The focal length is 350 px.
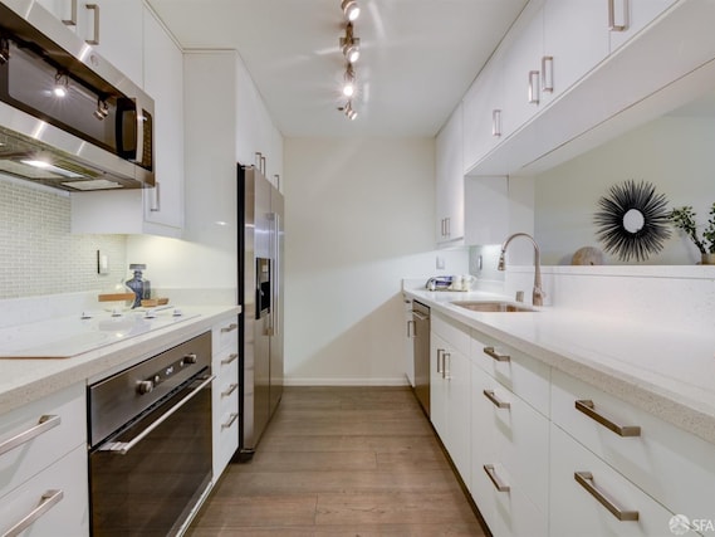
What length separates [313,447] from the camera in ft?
7.09

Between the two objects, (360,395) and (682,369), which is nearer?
(682,369)

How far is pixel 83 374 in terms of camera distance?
83 centimetres

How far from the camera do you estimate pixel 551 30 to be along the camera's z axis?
1395mm

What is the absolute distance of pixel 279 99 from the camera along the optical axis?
2.56 metres

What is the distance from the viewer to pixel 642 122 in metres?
1.51

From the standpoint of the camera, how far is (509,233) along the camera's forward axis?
99.5 inches

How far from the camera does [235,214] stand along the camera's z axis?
1957 millimetres

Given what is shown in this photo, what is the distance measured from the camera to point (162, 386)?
3.92 feet

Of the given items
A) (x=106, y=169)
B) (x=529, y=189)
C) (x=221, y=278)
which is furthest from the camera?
(x=529, y=189)

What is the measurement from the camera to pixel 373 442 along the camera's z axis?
7.30 ft

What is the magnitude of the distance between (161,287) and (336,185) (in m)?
1.88

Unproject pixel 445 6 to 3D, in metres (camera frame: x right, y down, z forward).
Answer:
(0.42, -1.24, 1.65)

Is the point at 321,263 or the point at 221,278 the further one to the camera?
the point at 321,263

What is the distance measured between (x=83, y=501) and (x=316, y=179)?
9.41 feet

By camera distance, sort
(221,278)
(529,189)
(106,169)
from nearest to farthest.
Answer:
1. (106,169)
2. (221,278)
3. (529,189)

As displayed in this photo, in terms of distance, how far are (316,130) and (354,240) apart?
3.49 feet

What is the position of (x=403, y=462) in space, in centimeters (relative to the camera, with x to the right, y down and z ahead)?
(27, 111, 200)

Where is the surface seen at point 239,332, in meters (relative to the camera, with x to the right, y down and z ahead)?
(-0.67, 0.36, 1.96)

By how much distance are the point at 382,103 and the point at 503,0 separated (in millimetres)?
1116

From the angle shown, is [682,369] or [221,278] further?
[221,278]

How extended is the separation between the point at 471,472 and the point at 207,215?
1866 millimetres

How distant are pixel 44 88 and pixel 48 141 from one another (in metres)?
0.17
